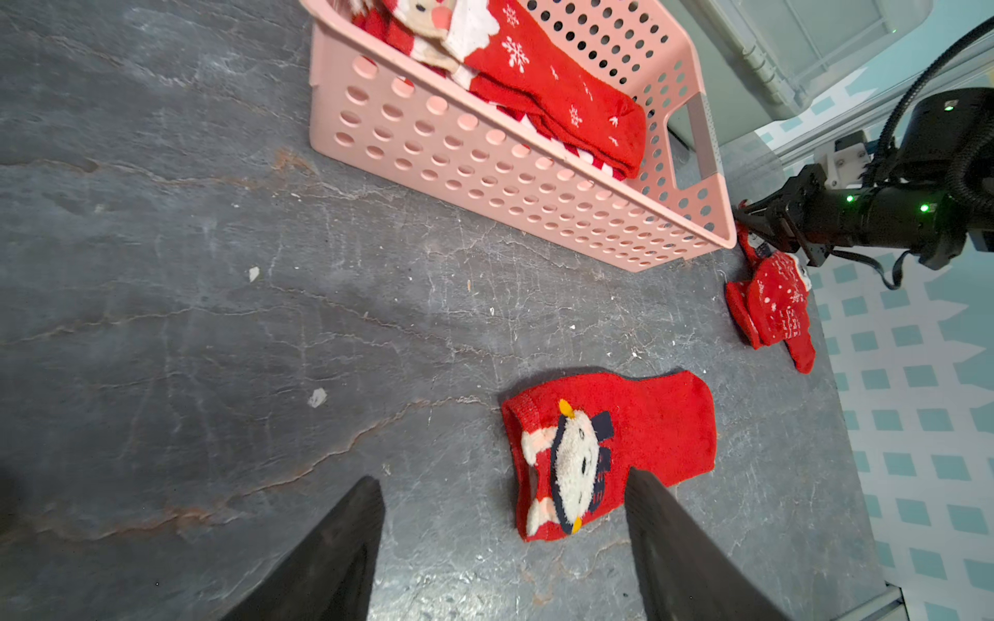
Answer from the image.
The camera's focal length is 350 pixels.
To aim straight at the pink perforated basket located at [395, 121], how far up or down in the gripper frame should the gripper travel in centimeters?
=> 8.5 up
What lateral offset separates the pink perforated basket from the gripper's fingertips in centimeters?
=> 4.8 left
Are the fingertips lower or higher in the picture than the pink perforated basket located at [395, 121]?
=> lower
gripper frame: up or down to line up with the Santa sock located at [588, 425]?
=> down
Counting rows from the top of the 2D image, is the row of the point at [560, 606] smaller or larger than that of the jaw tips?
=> larger
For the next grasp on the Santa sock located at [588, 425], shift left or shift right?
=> right
